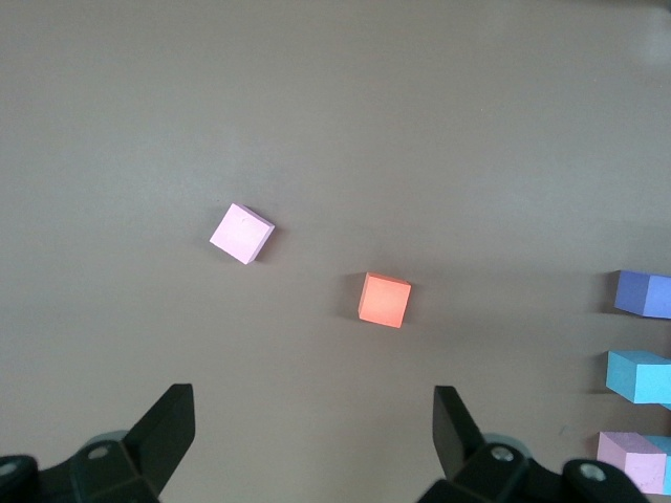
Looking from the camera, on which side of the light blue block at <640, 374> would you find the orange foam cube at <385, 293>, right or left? left
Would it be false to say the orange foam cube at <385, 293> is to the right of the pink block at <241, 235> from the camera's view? no
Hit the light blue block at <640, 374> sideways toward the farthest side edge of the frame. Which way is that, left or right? left
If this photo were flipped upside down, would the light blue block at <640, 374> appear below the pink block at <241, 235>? no
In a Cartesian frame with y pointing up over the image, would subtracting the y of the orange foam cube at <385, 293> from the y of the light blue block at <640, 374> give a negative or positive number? negative
